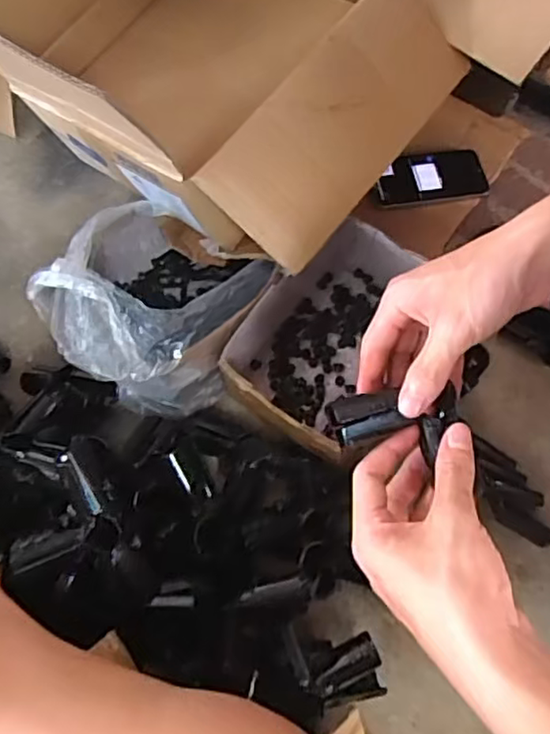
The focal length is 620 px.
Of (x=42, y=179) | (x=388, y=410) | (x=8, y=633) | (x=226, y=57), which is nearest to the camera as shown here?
(x=388, y=410)

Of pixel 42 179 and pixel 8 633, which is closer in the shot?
pixel 8 633

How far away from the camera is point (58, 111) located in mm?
607

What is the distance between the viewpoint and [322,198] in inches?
22.92

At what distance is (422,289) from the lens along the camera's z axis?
393 mm

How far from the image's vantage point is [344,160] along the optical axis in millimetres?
580

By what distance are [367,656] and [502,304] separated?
0.317 meters

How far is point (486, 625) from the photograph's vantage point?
330 millimetres

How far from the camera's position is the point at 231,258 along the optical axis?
65.5cm

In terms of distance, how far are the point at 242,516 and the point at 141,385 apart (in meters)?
0.149

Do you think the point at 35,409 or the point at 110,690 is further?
the point at 35,409

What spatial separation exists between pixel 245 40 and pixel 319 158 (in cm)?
22.0

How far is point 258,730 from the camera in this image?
404 millimetres

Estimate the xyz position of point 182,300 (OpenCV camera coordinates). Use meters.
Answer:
(-0.104, -0.086, 0.706)

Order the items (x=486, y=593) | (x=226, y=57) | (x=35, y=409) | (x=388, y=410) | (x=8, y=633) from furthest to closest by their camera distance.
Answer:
(x=226, y=57)
(x=35, y=409)
(x=8, y=633)
(x=388, y=410)
(x=486, y=593)

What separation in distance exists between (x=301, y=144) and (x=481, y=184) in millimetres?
278

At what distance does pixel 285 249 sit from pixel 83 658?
13.72 inches

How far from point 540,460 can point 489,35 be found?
43.8 centimetres

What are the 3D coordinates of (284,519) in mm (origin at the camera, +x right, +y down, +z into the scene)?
(11, 120, 587)

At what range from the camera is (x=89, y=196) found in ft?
2.511

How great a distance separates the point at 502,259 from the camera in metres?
0.357

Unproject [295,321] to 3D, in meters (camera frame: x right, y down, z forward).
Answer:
(0.024, -0.061, 0.685)

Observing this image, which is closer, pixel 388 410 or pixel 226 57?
pixel 388 410
